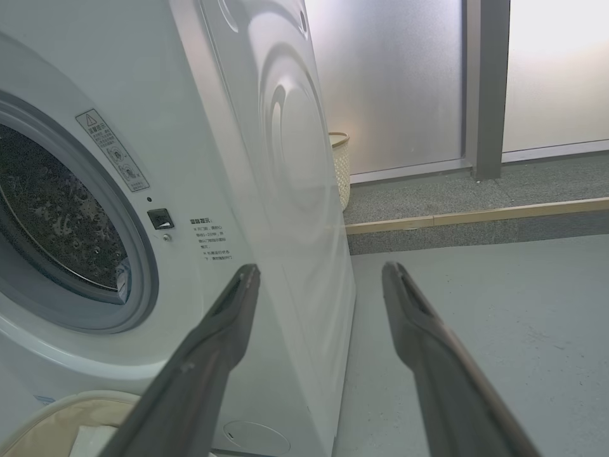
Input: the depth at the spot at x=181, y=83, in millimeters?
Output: 245mm.
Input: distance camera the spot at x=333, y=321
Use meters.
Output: 0.600m.
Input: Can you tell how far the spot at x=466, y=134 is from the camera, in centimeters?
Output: 108.5cm.
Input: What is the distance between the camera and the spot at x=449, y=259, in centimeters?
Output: 93.9cm.
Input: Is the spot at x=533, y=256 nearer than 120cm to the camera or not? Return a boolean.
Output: True
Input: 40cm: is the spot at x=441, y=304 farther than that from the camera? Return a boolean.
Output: True
